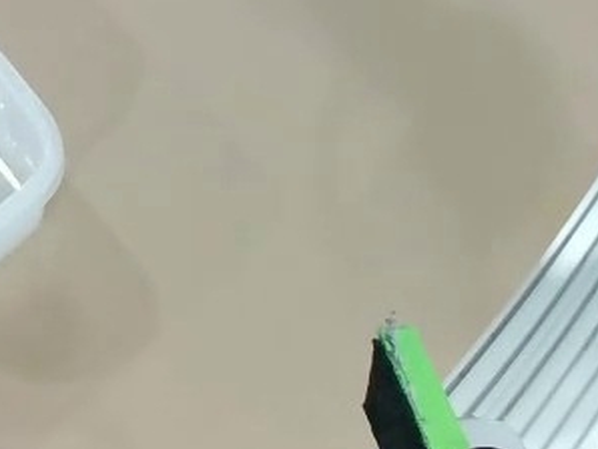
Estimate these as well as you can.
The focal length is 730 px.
The distance from the camera to the spot at pixel column 157, row 257 is 0.50 m.
The camera is separated from the spot at pixel column 225, row 375 by 0.49 m.
The spot at pixel column 229, row 83 lies at a distance from the spot at pixel column 524, row 219 of about 0.27 m.
Along the camera's viewing axis, the spot at pixel column 450, row 339 is 0.54 m out.
The distance between the lens and the spot at pixel column 524, row 219 is 0.59 m.
The scene depth at the spot at pixel column 356, row 231 is 0.55 m.
